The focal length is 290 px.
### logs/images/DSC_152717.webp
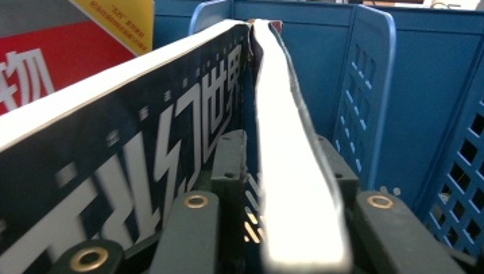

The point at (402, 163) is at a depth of 23 cm.
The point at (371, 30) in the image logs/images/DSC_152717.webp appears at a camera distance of 14 cm.
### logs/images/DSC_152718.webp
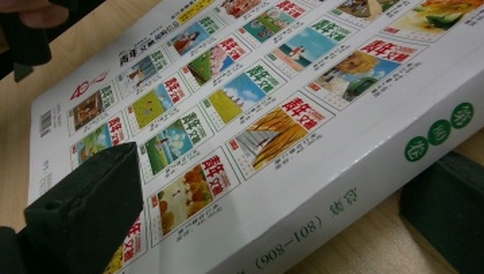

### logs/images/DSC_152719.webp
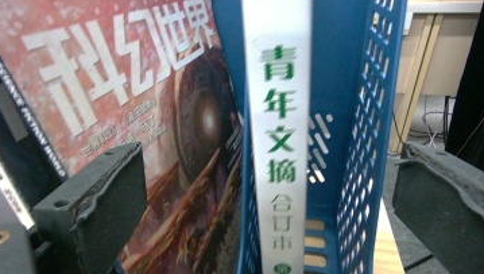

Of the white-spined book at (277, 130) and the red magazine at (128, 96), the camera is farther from the red magazine.
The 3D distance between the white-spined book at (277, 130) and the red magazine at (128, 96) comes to 10 cm.
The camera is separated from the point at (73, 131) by 12 cm.
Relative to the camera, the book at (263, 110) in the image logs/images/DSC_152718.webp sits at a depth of 10 cm.
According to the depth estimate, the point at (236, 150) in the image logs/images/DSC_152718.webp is 10 cm from the camera.
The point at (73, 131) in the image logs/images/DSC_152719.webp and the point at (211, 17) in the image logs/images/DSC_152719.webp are 17 cm apart.
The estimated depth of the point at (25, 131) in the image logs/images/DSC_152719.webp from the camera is 11 cm.
